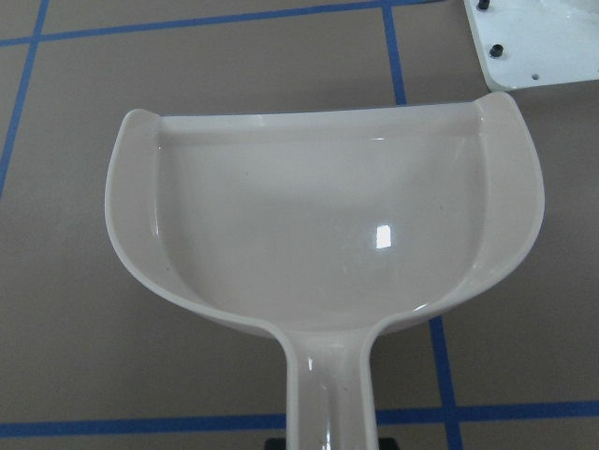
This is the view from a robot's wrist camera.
In the actual world, point (525, 337) is how far from point (574, 427)?
A. 65 mm
B. 32 mm
-> A
Point (89, 159) is how far from point (468, 137)?
A. 348 mm
B. 713 mm
-> A
From point (407, 90), how far is point (454, 150)?
A. 181 mm
B. 92 mm
C. 358 mm
D. 47 mm
-> A
How much more distant than point (507, 377) is point (407, 90)?
A. 55 mm
B. 104 mm
C. 29 mm
-> B
Which would the camera see as farther away: point (574, 427) or point (454, 150)?
A. point (454, 150)
B. point (574, 427)
-> B
Point (89, 159) — depth?
A. 425 mm
B. 604 mm
C. 299 mm
-> A
